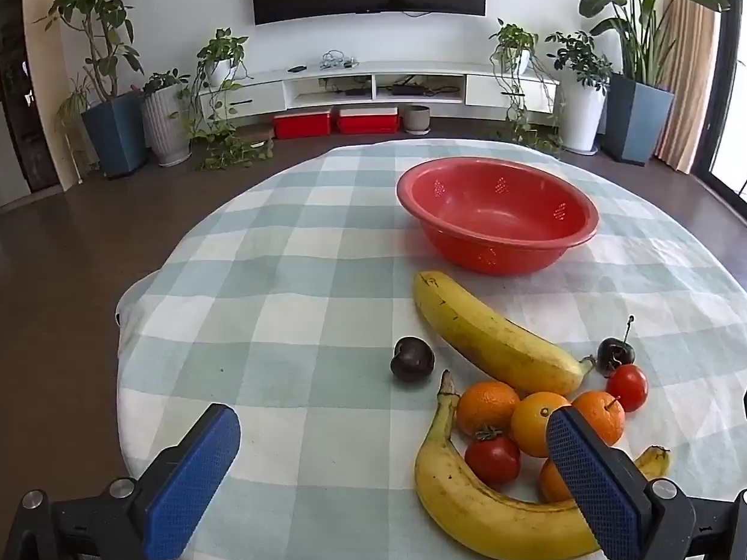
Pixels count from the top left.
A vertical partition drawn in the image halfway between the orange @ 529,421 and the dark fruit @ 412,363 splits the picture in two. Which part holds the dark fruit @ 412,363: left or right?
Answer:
Left
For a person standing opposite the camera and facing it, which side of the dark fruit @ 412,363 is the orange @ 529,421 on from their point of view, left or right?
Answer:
Left
